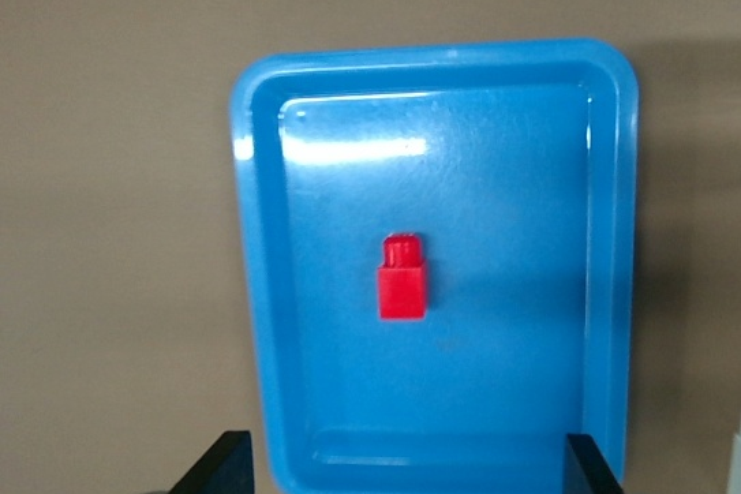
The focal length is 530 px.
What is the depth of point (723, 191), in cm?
35.9
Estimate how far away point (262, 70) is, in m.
0.339
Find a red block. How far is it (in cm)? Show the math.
Position in the image: (401, 280)
Edges: (402, 234), (402, 320)
Size in pixels = 320 - 234 = 86 px
Physical size ≈ 5.9 cm
Depth = focal length · physical size / size in pixels = 530 · 5.9 / 86 = 36.4 cm
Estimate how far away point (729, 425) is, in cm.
39.2
